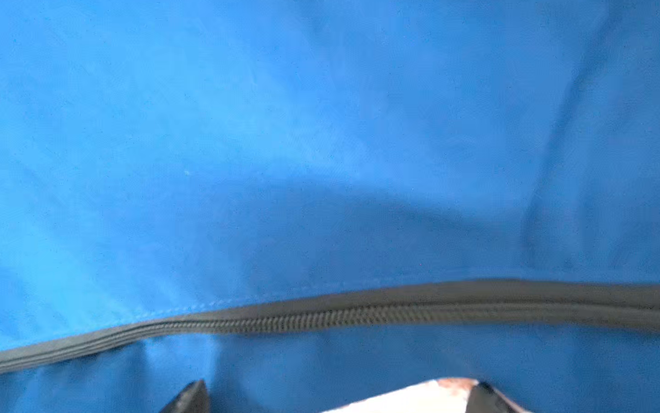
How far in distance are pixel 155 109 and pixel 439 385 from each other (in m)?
0.128

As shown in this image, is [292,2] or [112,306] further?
[112,306]

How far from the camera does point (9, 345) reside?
11.3 centimetres

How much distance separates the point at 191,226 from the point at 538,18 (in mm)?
111

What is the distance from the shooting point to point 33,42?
9.3cm

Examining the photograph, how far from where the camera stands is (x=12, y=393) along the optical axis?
11.7 cm

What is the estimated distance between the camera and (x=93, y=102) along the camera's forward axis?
0.311 ft

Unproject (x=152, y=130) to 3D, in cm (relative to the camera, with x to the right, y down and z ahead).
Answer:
(-5.3, -2.1, 9.4)

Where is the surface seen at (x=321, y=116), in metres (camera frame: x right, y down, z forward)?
(-0.002, -0.023, 0.087)

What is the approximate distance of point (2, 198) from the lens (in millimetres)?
102

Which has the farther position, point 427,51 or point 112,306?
point 112,306

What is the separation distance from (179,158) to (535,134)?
3.99 inches

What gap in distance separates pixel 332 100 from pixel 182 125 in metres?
0.045

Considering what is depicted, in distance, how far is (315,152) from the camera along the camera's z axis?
0.089 metres

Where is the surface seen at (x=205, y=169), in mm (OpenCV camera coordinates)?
(-38, -10, 94)

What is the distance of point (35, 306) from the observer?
0.359 ft

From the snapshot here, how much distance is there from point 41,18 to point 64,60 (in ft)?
0.037

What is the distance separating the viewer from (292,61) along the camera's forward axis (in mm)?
86

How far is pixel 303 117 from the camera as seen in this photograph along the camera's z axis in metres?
0.087

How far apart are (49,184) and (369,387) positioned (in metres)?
0.121
